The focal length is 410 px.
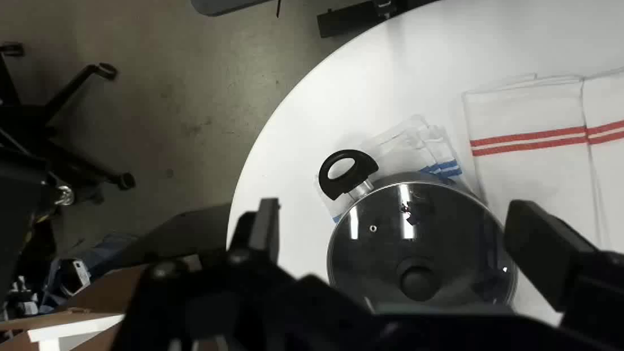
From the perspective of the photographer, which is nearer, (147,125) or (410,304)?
(410,304)

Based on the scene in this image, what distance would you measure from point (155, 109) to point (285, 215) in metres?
1.118

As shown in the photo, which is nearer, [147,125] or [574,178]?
[574,178]

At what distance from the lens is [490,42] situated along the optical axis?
583 millimetres

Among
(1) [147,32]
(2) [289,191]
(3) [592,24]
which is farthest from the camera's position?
(1) [147,32]

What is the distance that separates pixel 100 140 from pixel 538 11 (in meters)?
1.659

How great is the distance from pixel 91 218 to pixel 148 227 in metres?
0.285

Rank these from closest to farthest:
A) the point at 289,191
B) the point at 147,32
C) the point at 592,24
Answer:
the point at 592,24
the point at 289,191
the point at 147,32

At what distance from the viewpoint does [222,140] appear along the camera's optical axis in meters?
1.589

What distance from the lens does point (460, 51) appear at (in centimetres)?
59.4

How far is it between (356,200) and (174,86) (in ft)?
4.036

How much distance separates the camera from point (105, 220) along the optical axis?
1.810m

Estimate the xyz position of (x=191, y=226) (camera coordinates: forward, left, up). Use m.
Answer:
(1.421, 0.412, -0.174)

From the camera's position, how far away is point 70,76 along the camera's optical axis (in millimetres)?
1685

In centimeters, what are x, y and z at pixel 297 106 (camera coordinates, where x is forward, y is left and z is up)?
(67.0, 2.3, 11.2)

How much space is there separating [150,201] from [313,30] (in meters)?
0.963

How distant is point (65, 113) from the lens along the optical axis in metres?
1.726

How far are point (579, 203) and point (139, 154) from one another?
155.2 cm

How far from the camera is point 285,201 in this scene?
72.4 cm

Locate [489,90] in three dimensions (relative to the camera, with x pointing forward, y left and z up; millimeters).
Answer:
(595, -255, 122)

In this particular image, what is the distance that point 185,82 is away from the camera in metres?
1.577

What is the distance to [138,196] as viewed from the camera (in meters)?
1.742

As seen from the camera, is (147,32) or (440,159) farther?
(147,32)
